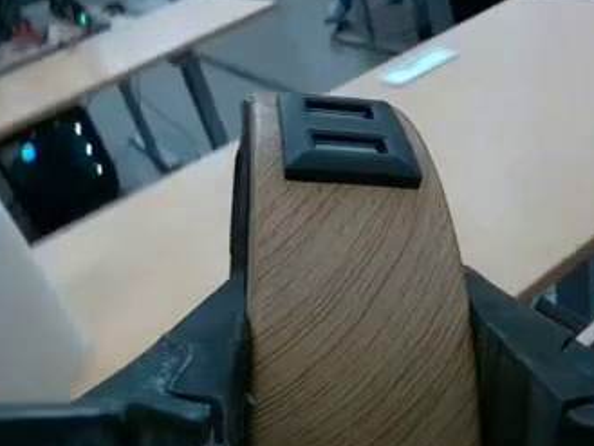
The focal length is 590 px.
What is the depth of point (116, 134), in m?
2.989
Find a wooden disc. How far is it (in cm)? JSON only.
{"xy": [354, 320], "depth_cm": 8.3}
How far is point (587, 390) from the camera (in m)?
0.061
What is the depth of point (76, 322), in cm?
79.1
